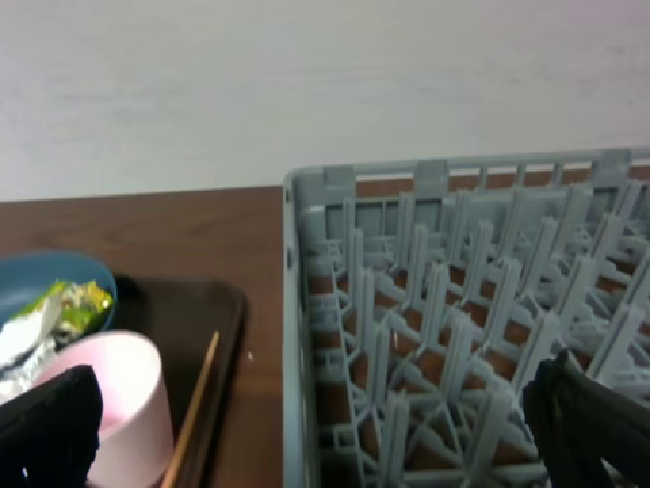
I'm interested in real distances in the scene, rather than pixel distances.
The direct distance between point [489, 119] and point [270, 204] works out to 31.2 cm.
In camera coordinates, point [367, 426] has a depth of 30.3 cm.
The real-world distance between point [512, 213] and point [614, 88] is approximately 30.2 cm.
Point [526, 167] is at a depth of 45.3 cm.
